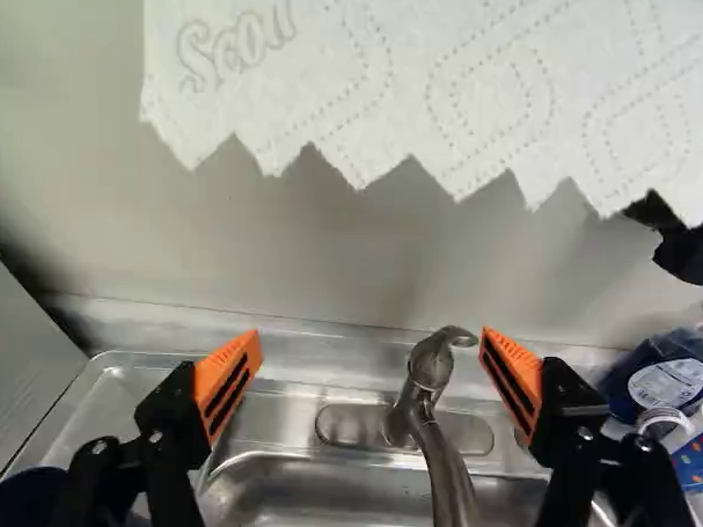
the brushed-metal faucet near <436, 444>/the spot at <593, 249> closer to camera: The brushed-metal faucet near <436, 444>
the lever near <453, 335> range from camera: 21.8 centimetres
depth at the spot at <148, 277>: 40.2 centimetres
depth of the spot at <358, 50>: 6.5 centimetres
